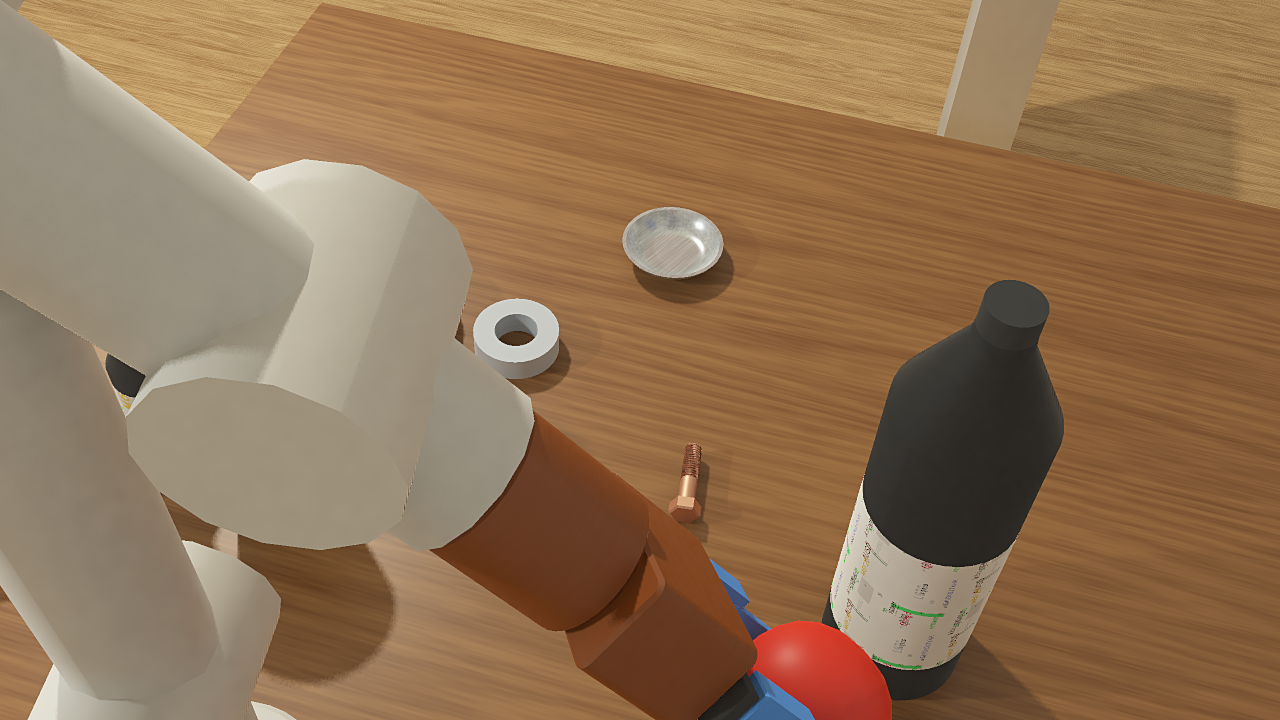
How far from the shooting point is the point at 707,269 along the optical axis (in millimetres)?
1018

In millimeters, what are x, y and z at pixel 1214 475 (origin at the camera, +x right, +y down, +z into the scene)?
(408, 82, 929)

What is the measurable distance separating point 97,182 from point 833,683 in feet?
1.092

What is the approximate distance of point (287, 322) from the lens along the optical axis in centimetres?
38.5

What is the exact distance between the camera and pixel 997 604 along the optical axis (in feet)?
2.798

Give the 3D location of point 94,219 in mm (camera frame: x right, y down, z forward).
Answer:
(-148, -38, 355)

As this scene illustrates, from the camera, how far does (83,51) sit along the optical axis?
254.5 centimetres

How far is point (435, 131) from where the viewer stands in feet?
3.733

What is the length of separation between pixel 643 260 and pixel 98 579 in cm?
60.7

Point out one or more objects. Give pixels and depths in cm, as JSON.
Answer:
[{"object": "bowl", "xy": [672, 242], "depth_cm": 105.4}]

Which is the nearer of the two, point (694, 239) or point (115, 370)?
point (115, 370)

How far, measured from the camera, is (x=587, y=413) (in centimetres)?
94.2

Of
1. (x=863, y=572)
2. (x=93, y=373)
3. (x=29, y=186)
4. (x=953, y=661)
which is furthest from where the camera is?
(x=953, y=661)

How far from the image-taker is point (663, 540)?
502 millimetres

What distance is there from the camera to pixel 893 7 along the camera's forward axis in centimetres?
275.7

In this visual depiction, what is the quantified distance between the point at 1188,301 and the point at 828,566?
402mm

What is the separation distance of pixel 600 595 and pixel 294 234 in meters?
0.166

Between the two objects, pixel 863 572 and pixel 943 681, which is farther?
pixel 943 681
